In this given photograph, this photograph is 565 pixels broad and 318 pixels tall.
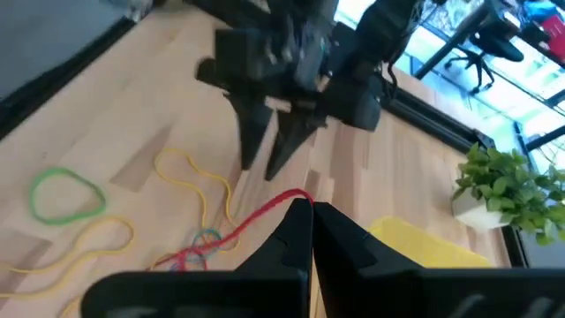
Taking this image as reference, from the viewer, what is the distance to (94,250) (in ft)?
0.85

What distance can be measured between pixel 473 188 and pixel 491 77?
3.50 m

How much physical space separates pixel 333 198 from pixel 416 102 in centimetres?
33.7

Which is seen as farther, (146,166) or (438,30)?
(438,30)

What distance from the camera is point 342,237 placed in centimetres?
7.3

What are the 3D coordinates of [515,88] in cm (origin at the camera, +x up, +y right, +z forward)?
(81.2, 259.4, 322.0)

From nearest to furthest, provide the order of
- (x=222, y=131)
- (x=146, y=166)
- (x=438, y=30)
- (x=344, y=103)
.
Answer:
(x=344, y=103) → (x=146, y=166) → (x=222, y=131) → (x=438, y=30)

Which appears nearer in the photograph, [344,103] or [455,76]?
[344,103]

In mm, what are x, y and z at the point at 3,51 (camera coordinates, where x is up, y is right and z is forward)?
(122, -319, 321)

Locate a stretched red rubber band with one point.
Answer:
(278, 199)

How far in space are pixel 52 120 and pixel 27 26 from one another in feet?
0.48

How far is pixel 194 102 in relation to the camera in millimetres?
395

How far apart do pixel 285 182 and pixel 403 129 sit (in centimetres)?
31.4

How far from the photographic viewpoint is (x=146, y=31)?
16.81 inches

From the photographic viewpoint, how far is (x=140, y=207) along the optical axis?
0.30 m

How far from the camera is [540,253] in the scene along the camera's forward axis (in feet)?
1.71

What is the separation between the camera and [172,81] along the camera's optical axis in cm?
39.8

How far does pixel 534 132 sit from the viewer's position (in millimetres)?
3091
